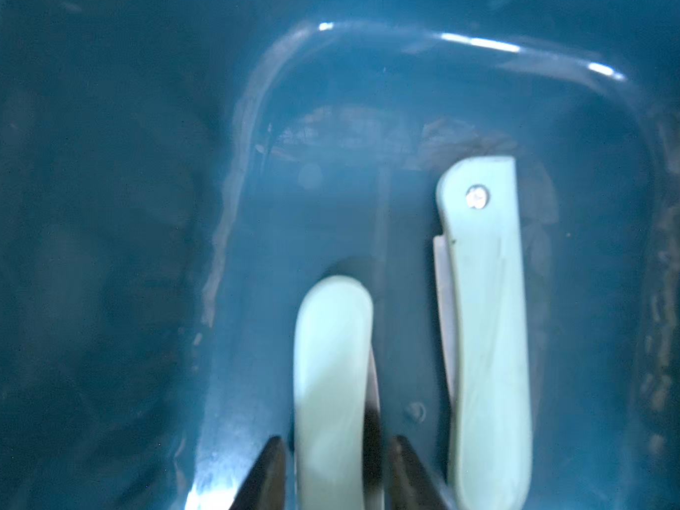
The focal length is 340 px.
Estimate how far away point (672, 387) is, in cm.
9.9
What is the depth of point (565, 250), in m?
0.103
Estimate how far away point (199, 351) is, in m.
0.101
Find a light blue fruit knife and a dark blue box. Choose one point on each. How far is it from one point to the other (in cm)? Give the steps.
Light blue fruit knife: pixel (332, 372), depth ≈ 9.1 cm
Dark blue box: pixel (66, 228), depth ≈ 5.8 cm
Gap across the image ≈ 5.7 cm
Depth gap = 9.1 - 5.8 = 3.3 cm
Distance = sqrt(gap across the image^2 + depth gap^2) = sqrt(5.7^2 + 3.3^2) = 6.6 cm
